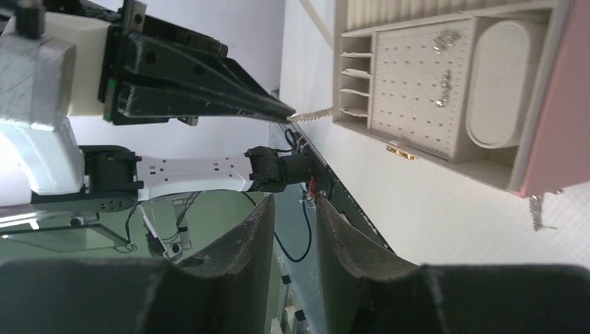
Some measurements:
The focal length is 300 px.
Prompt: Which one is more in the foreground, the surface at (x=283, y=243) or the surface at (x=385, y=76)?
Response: surface at (x=385, y=76)

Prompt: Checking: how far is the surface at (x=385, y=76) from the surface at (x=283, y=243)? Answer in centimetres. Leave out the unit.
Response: 73.4

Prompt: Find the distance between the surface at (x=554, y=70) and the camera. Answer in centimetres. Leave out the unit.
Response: 15.0

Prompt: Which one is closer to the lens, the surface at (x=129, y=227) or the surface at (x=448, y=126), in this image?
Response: surface at (x=448, y=126)

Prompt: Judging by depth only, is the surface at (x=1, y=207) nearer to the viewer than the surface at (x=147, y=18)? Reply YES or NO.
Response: NO

